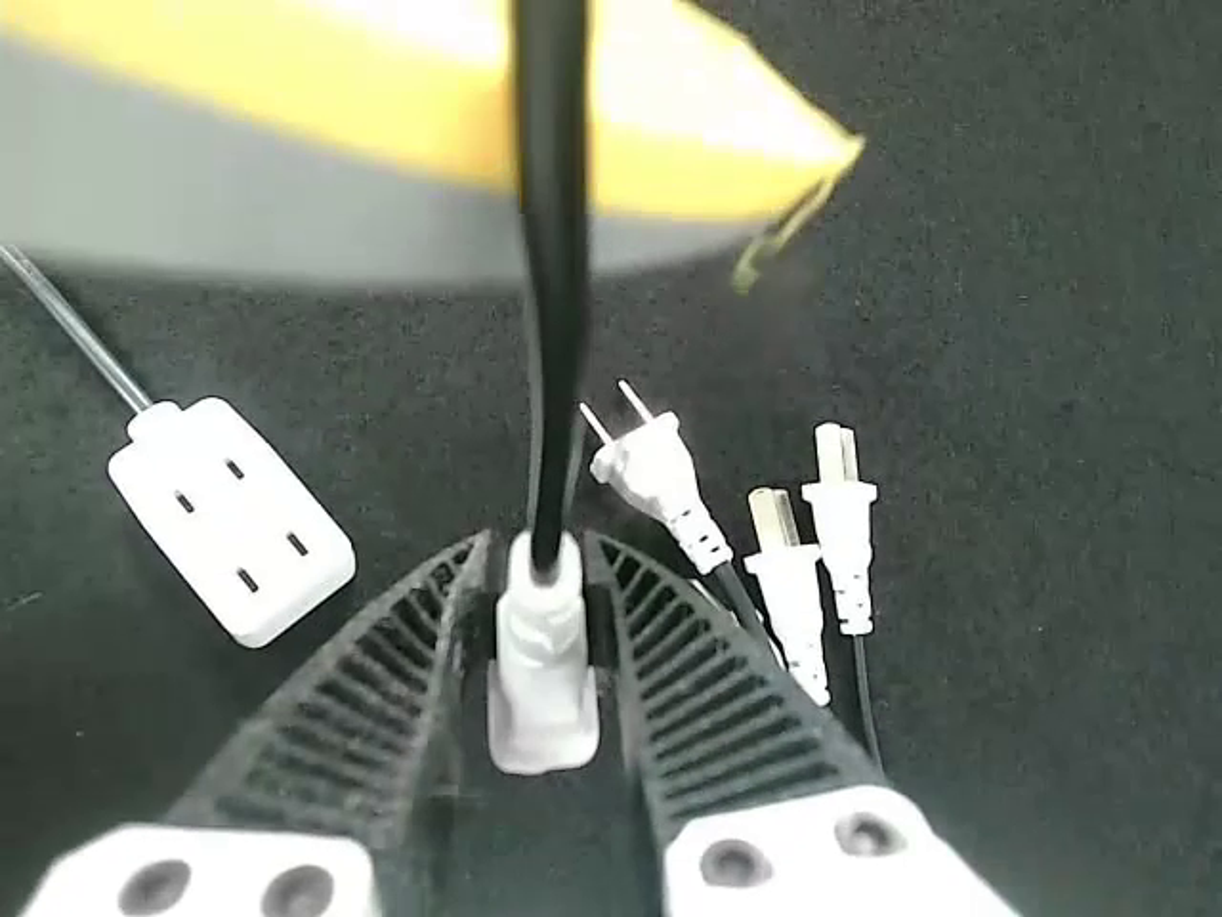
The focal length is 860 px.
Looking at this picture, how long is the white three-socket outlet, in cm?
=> 5.5 cm.
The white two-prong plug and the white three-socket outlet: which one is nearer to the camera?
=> The white two-prong plug.
